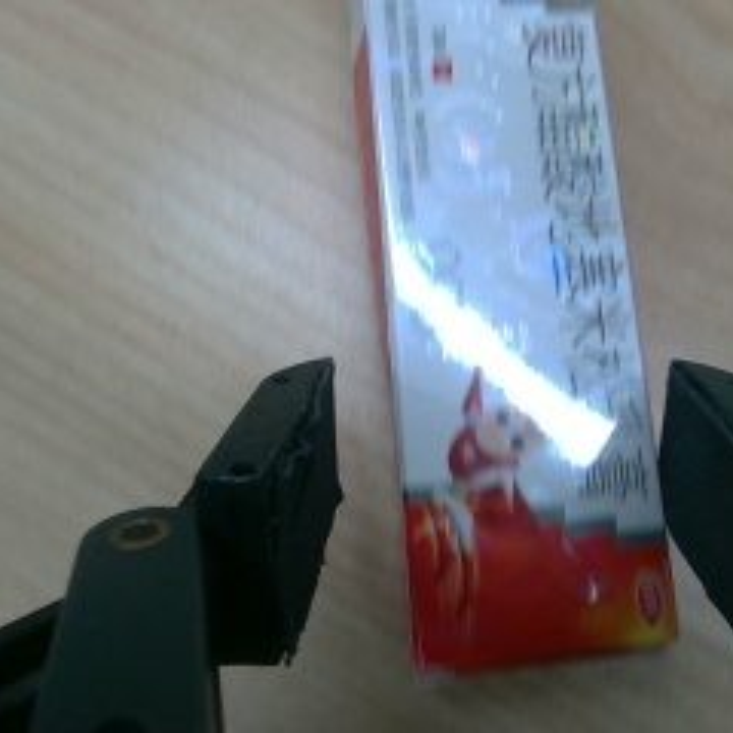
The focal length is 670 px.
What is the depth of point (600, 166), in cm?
11.5
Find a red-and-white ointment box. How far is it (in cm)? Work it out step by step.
Pixel: (536, 532)
Edges: (387, 339), (633, 313)
Span in the image = sqrt((633 - 387)**2 + (339 - 313)**2) = 247 px
Real span ~ 4.2 cm
Distance = focal length * real span / span in the image = 670 * 4.2 / 247 = 11.4 cm
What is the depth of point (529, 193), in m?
0.114
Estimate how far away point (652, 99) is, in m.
0.137
